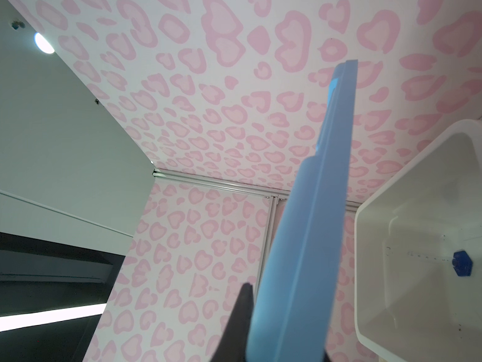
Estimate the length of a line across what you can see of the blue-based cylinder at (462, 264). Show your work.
Physical size ≈ 4.4 cm
Endpoints: (462, 250), (462, 276)
Apparent size = 276 - 250 = 26 px
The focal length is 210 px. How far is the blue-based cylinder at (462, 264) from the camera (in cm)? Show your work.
Depth = focal length * physical size / apparent size = 210 * 4.4 / 26 = 35.5 cm
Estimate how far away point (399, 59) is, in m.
0.35
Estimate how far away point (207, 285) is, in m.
0.78
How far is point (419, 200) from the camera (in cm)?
35.6
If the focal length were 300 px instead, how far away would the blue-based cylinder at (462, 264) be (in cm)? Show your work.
Depth = focal length * physical size / apparent size = 300 * 4.4 / 26 = 50.8 cm
